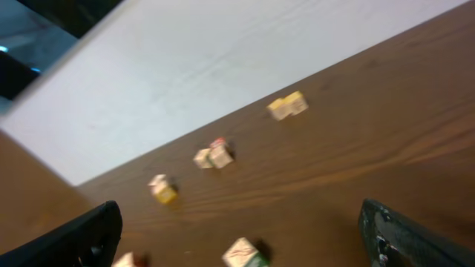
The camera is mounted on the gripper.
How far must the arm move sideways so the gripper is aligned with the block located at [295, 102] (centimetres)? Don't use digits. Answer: eleven centimetres right
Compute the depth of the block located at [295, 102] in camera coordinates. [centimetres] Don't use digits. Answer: forty-six centimetres
